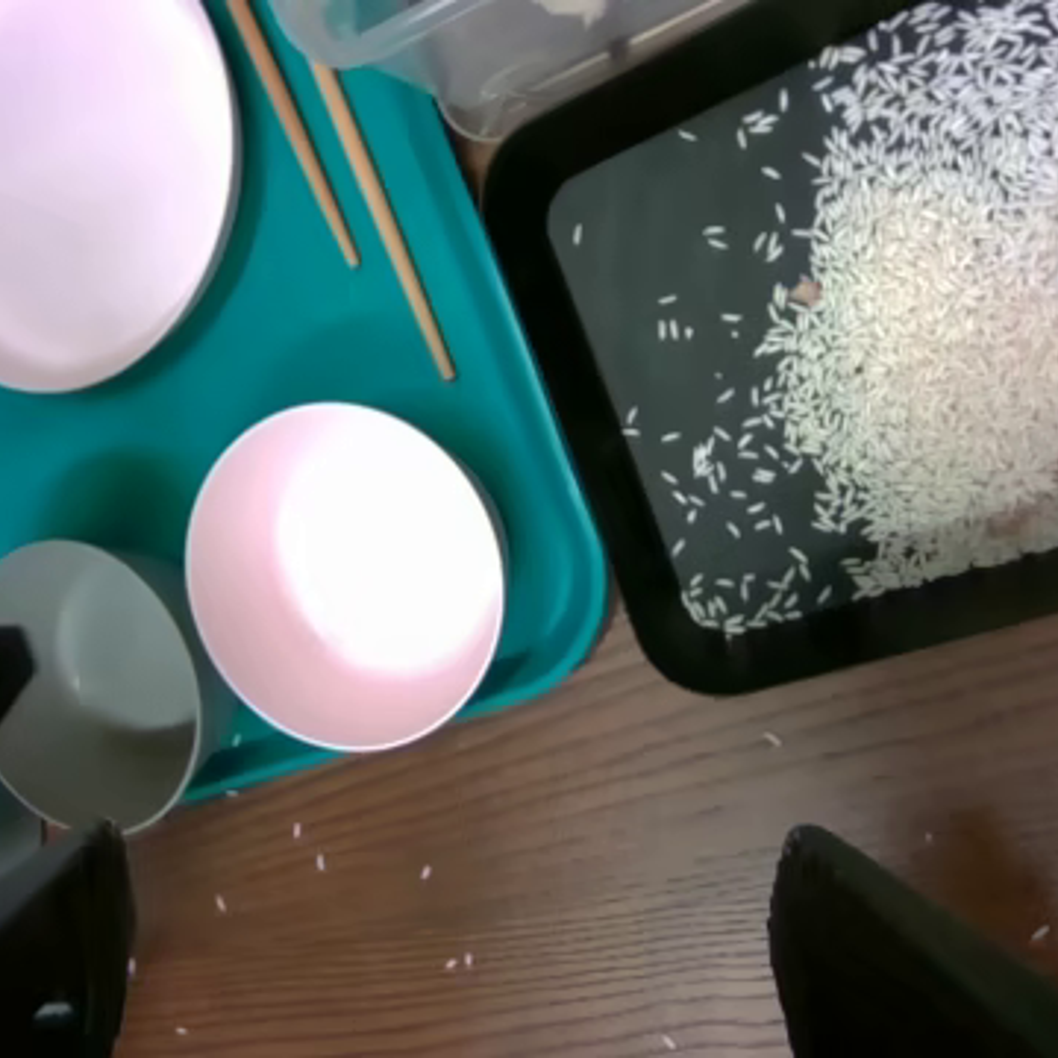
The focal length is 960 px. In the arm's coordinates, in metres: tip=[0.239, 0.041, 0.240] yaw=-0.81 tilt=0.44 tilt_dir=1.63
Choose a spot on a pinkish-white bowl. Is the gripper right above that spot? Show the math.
Pinkish-white bowl: pixel (348, 577)
Going straight down, the gripper lands at: (696, 525)
Offset right in the image ≈ -0.129 m
Offset up in the image ≈ -0.027 m
Image right, in the arm's axes = (cos(yaw), sin(yaw)) = (cos(-0.81), sin(-0.81)) = (0.689, -0.724)
Image up, in the arm's axes = (-sin(yaw), cos(yaw)) = (0.724, 0.689)
Move = offset right * image right + offset up * image up = -0.129 * (0.689, -0.724) + (-0.027) * (0.724, 0.689) = (-0.108, 0.075) m
Goal = tip + move = (0.239, 0.041) + (-0.108, 0.075) = (0.131, 0.116) m
Distance to move = sqrt((-0.108)^2 + 0.075^2) = 0.131 m
Lined up (within 0.02 m)? 0.131 >= 0.02, so no
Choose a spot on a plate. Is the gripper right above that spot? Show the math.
Plate: pixel (54, 127)
Going straight down, the gripper lands at: (696, 525)
Offset right in the image ≈ -0.262 m
Offset up in the image ≈ 0.150 m
Image right, in the arm's axes = (cos(yaw), sin(yaw)) = (cos(-0.81), sin(-0.81)) = (0.689, -0.724)
Image up, in the arm's axes = (-sin(yaw), cos(yaw)) = (0.724, 0.689)
Move = offset right * image right + offset up * image up = -0.262 * (0.689, -0.724) + 0.150 * (0.724, 0.689) = (-0.072, 0.293) m
Goal = tip + move = (0.239, 0.041) + (-0.072, 0.293) = (0.167, 0.334) m
Distance to move = sqrt((-0.072)^2 + 0.293^2) = 0.302 m
Lined up (within 0.02 m)? 0.302 >= 0.02, so no
